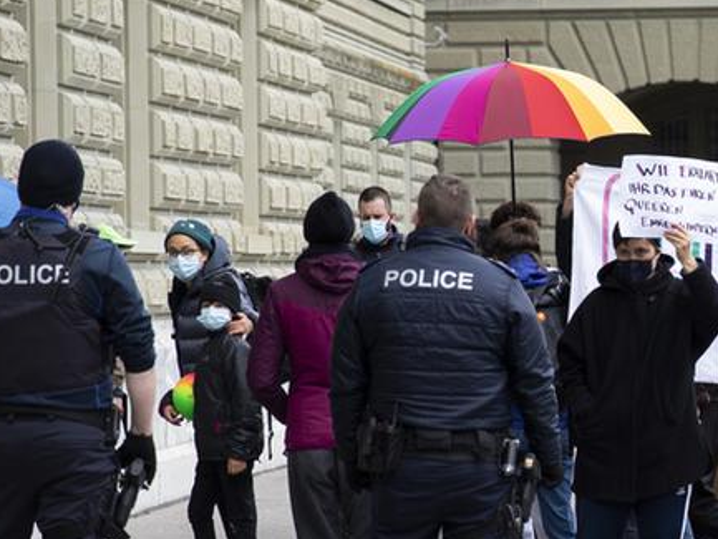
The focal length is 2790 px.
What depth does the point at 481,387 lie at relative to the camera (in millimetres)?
9346

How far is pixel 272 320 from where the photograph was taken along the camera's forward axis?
1150 centimetres

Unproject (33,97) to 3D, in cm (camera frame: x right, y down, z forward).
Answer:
(-208, -111, 1828)

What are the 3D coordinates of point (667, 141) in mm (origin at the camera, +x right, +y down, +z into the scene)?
(4821, -2003, 43565)

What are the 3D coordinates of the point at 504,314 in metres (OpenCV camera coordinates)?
(0.49, 0.15, 9.38)

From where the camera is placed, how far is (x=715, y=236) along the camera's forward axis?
12883 millimetres

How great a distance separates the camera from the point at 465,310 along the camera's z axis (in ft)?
30.6

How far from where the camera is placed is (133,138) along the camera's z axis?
66.7 feet

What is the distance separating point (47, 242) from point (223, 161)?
12963 mm

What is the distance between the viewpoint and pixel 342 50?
28.0 meters

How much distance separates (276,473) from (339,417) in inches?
544

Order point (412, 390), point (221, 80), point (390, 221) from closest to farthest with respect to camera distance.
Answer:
1. point (412, 390)
2. point (390, 221)
3. point (221, 80)

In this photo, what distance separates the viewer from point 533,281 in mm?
12744

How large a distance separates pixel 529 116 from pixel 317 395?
100 inches

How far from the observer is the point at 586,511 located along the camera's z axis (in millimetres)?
11224

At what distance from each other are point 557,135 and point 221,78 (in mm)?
9120

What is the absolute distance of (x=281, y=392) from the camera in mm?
11455

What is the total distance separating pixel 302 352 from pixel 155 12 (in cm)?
921

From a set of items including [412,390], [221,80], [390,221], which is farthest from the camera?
[221,80]

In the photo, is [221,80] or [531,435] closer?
[531,435]

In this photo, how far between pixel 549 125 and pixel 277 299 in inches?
99.2

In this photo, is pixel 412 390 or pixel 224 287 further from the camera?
pixel 224 287
